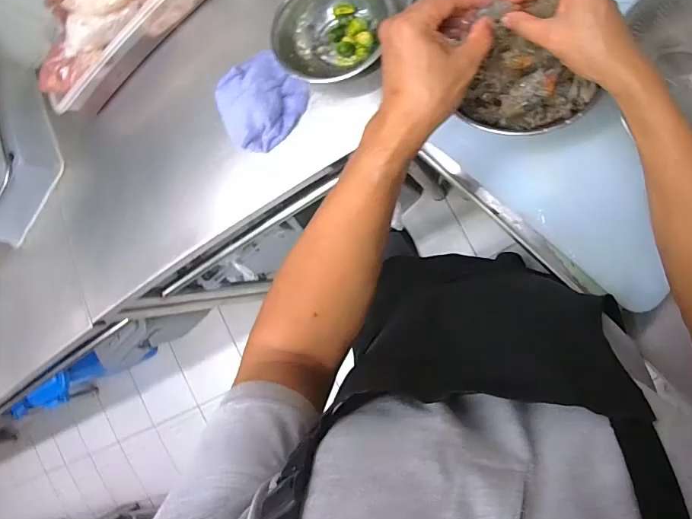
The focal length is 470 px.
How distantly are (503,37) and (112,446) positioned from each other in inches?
91.40

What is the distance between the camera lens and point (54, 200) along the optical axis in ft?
2.737

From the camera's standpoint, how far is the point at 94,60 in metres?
0.664

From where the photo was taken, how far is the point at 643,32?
0.413 m

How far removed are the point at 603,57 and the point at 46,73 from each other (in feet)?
2.763

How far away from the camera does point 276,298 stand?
38.7cm

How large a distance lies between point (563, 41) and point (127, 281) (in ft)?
2.505

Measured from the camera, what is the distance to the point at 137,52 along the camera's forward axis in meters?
0.721

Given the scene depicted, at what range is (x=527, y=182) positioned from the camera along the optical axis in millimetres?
518

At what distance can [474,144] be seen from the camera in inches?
21.27

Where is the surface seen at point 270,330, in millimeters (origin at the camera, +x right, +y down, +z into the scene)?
(-63, 58, 381)

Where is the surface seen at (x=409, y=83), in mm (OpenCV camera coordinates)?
(47, -138, 345)

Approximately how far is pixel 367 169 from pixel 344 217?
43 millimetres

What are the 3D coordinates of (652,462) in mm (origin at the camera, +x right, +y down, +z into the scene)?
(151, 107, 184)

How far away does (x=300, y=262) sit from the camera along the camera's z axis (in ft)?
1.271

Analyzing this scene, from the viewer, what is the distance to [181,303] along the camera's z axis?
105.1 cm
